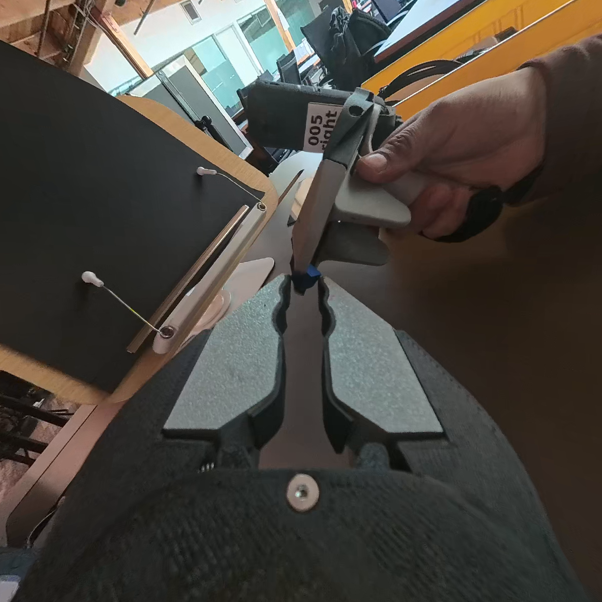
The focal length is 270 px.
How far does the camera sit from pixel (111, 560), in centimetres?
4.2 centimetres

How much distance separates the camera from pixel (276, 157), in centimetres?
269.8 centimetres

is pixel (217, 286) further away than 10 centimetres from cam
Yes

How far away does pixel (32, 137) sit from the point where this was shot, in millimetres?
292 millimetres

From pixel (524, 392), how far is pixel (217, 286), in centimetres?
26.7 centimetres

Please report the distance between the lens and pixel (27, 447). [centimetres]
182.7 centimetres

